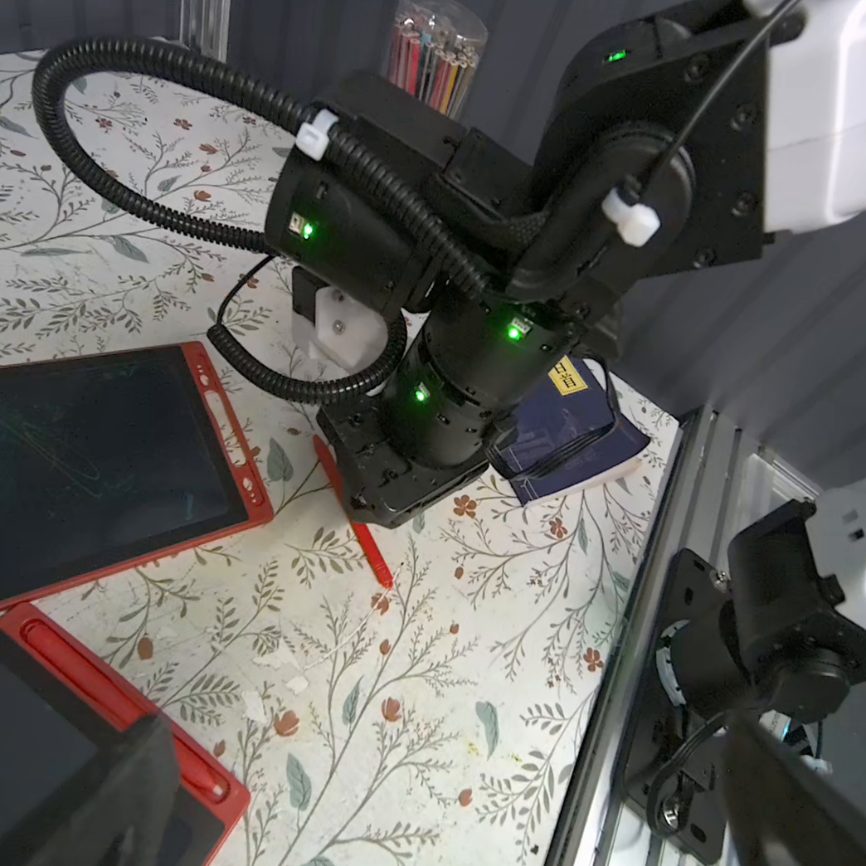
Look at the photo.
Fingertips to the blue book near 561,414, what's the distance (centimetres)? About 40.7 centimetres from the blue book near 561,414.
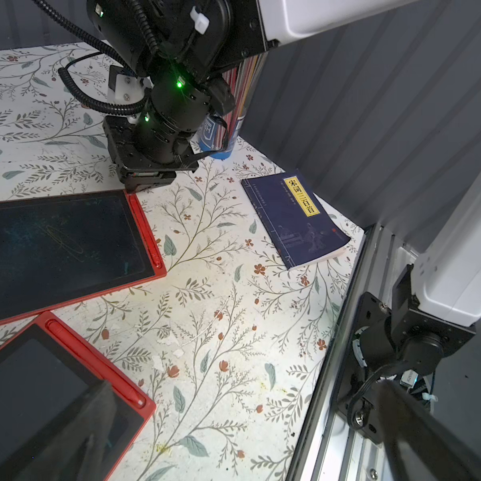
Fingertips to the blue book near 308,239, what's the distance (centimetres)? About 38.7 centimetres from the blue book near 308,239.
